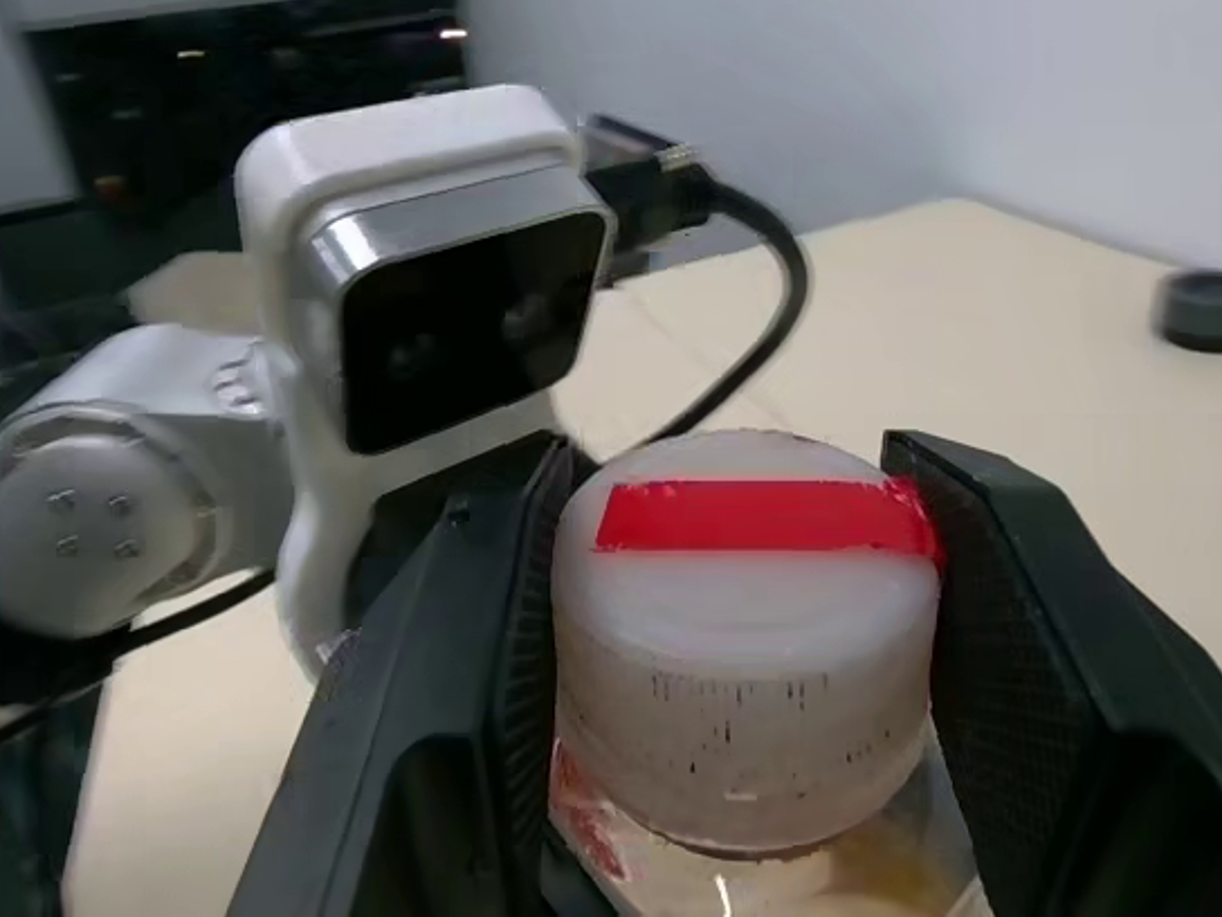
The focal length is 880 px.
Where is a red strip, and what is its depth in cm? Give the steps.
Position in the image: (690, 513)
Opposite edges: (606, 508), (930, 525)
Span in the image = √((930 − 606)² + (525 − 508)²) = 324 px
True span ≈ 3.1 cm
Depth = focal length × true span ÷ span in the image = 880 × 3.1 ÷ 324 = 8.4 cm
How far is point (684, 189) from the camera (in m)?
0.143
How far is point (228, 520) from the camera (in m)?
0.191
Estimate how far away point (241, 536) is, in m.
0.195
